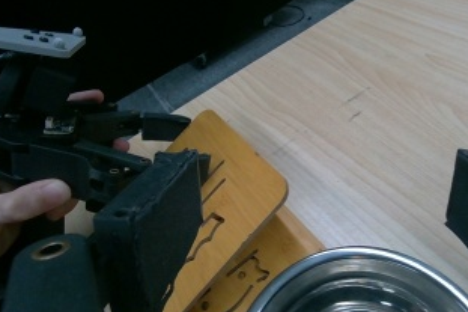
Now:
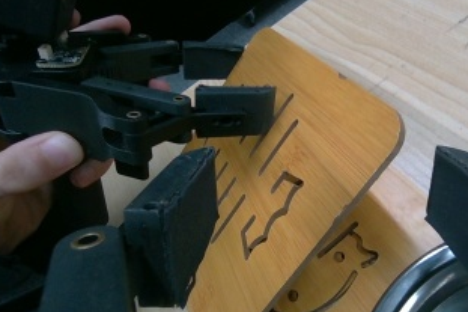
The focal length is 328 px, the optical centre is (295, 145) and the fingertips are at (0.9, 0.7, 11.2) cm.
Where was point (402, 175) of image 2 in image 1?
[293, 215]
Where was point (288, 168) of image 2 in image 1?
[215, 210]
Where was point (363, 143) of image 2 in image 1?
[264, 197]
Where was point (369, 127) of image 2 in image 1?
[268, 187]
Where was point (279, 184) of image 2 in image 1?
[207, 221]
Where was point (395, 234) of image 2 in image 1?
[282, 258]
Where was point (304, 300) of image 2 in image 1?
[213, 308]
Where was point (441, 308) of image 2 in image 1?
[298, 304]
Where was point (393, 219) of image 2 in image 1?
[282, 247]
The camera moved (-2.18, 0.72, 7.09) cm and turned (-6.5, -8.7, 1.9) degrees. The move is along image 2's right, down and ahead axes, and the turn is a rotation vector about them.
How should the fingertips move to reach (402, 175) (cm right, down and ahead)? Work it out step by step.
Same point in image 1: (293, 215)
Lens distortion: small
Corrected for the turn = (293, 215) rotated by (6.5, 8.7, -1.9) degrees = (344, 177)
Shift in x = 344 - 402 = -58 px
Pixels from centre = 344 - 295 = 49 px
Depth = (focal length * move right - pixels from centre * move ahead) / shift = (328 * (-2.18) - 49 * 7.09) / (-58) = (-715.04 - 347.41) / (-58) = -1062.45 / (-58) = 18.3 cm
Right of the camera = (x - centre x) * depth / focal length = (402 - 295) * 18.3 / 328 = 6.0 cm
Down from the camera = (y - centre y) * depth / focal length = (175 - 145) * 18.3 / 328 = 1.7 cm
From the fingertips = (right, down, depth) - fingertips = (6.0, 1.7, 18.3) - (0.9, 0.7, 11.2) = (5.1, 1.0, 7.1) cm
Between the fingers? no
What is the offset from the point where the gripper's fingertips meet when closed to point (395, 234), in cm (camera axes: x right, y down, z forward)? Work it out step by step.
Same point in image 1: (282, 258)
Lens distortion: small
Corrected for the turn = (282, 258) rotated by (6.5, 8.7, -1.9) degrees = (335, 218)
Shift in x = 335 - 395 = -60 px
Pixels from centre = 335 - 295 = 40 px
Depth = (focal length * move right - pixels from centre * move ahead) / shift = (328 * (-2.18) - 40 * 7.09) / (-60) = (-715.04 - 283.6) / (-60) = -998.64 / (-60) = 16.6 cm
Right of the camera = (x - centre x) * depth / focal length = (395 - 295) * 16.6 / 328 = 5.1 cm
Down from the camera = (y - centre y) * depth / focal length = (234 - 145) * 16.6 / 328 = 4.5 cm
From the fingertips = (right, down, depth) - fingertips = (5.1, 4.5, 16.6) - (0.9, 0.7, 11.2) = (4.2, 3.8, 5.4) cm
Between the fingers? no
